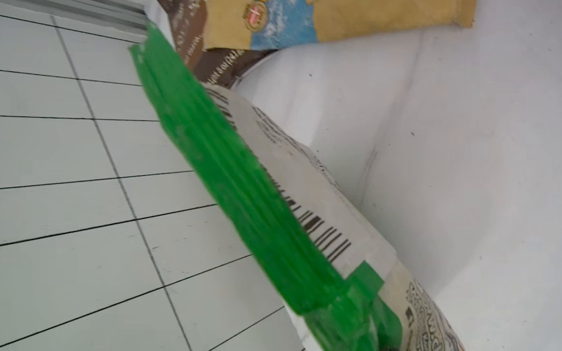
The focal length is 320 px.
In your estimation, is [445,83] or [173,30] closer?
[445,83]

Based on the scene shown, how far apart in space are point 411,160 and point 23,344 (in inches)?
15.68

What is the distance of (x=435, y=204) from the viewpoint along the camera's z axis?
245mm

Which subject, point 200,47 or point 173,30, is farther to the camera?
point 173,30

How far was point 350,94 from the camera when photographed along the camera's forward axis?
11.57 inches

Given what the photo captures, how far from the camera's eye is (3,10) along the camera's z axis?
47.5 centimetres

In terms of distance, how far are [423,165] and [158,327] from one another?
14.09 inches

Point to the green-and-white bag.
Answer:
(278, 207)

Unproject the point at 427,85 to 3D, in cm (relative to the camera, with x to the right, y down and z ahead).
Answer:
(11.6, -6.7, 24.1)

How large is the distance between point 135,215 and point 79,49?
0.757 feet

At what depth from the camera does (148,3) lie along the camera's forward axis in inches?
21.12

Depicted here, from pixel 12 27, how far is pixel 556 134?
23.53 inches

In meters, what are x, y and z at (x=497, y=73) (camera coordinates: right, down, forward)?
(0.152, -0.068, 0.203)

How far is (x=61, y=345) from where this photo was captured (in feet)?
1.243

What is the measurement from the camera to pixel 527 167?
194 mm

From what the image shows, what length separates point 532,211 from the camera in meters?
0.193

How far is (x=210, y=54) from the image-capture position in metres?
0.392

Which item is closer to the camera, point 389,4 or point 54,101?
point 389,4
